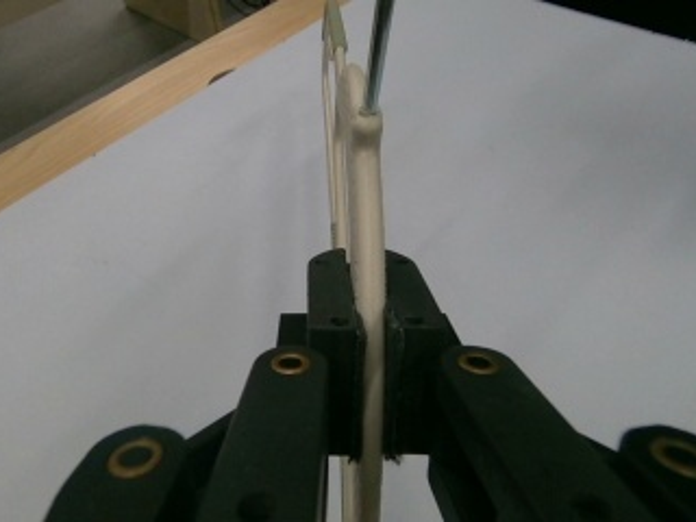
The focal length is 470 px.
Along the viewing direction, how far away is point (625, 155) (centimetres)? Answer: 32.2
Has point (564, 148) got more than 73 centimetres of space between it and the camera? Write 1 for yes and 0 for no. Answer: 0
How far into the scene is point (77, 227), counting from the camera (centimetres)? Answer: 29.2
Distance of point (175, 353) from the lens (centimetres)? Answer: 23.9
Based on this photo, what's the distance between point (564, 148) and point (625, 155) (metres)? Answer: 0.037
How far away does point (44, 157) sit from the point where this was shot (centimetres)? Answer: 36.4
